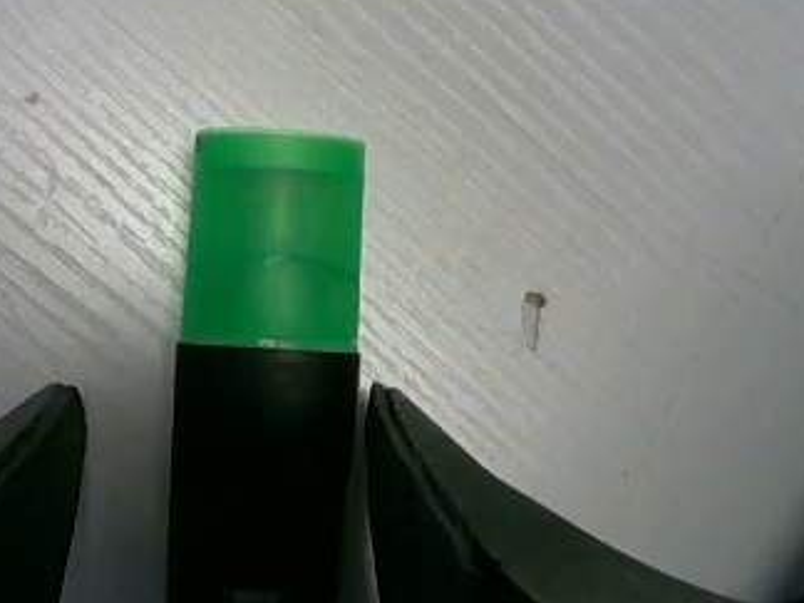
- How wide is the green cap where the fingers would close on it? (Unit: cm)
= 2.5
